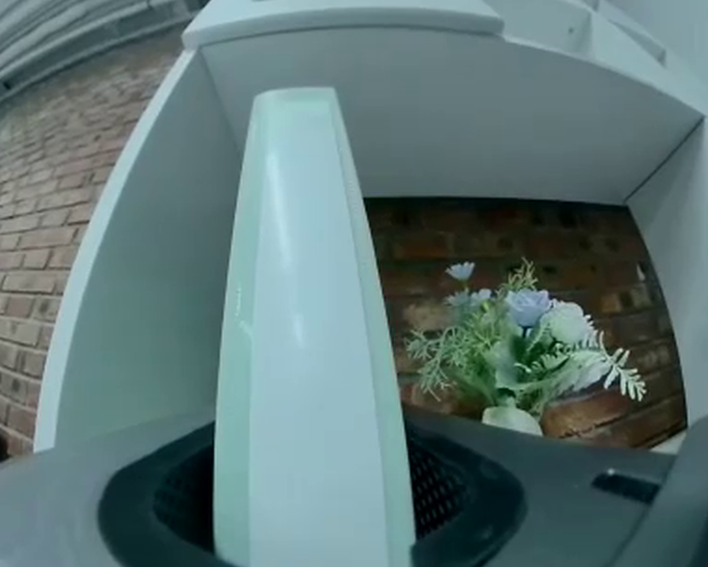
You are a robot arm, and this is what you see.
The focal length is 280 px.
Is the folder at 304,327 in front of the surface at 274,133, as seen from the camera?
yes
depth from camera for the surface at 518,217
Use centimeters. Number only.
49.9
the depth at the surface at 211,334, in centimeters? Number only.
24.1
